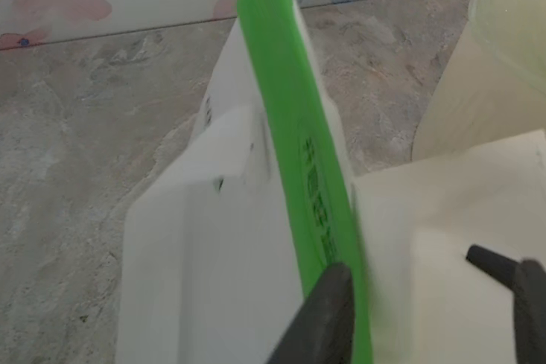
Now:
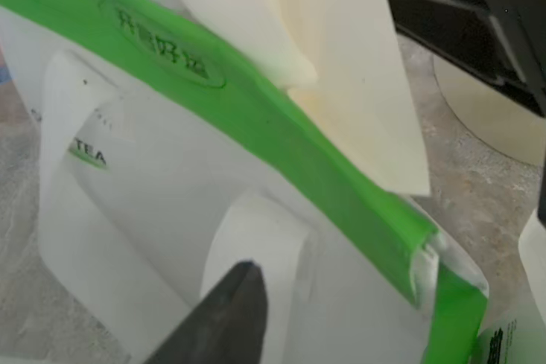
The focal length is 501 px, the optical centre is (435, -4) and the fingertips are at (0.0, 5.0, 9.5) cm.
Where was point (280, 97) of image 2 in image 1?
[364, 349]
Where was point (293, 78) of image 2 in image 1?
[401, 348]
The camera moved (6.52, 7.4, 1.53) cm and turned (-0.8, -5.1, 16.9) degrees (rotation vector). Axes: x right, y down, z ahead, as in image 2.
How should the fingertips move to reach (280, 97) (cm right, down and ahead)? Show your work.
Same point in image 1: (364, 349)
Lens distortion: small
Without the rotation = (364, 349) rotated by (0.8, 5.1, -16.9) degrees = (512, 338)
Disparity in y = 338 − 97 = 241 px
Pixels from centre = 338 − (-4) = 342 px
Depth = (focal length × move down − pixels from centre × move ahead) / disparity = (501 × 7.4 − 342 × 1.53) / 241 = (3707.4 − 523.26) / 241 = 3184.14 / 241 = 13.2 cm
Right of the camera ≈ -4.1 cm
Down from the camera ≈ 2.5 cm
From the fingertips = (right, down, depth) − fingertips = (-4.1, 2.5, 13.2) − (0.0, 5.0, 9.5) = (-4.1, -2.5, 3.7) cm
Between the fingers? no
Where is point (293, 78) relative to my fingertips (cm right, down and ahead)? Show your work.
Same point in image 1: (401, 348)
Lens distortion: small
Without the rotation = (401, 348) rotated by (0.8, 5.1, -16.9) degrees = (548, 328)
Disparity in x = 548 − 293 = 255 px
Pixels from centre = 548 − 435 = 113 px
Depth = (focal length × move right − pixels from centre × move ahead) / disparity = (501 × 6.52 − 113 × 1.53) / 255 = (3266.52 − 172.89) / 255 = 3093.63 / 255 = 12.1 cm
Right of the camera = (x − centre x) × depth / focal length = (293 − 435) × 12.1 / 501 = -3.4 cm
Down from the camera = (y − centre y) × depth / focal length = (78 − (-4)) × 12.1 / 501 = 2.0 cm
From the fingertips = (right, down, depth) − fingertips = (-3.4, 2.0, 12.1) − (0.0, 5.0, 9.5) = (-3.4, -3.0, 2.6) cm
Between the fingers? no
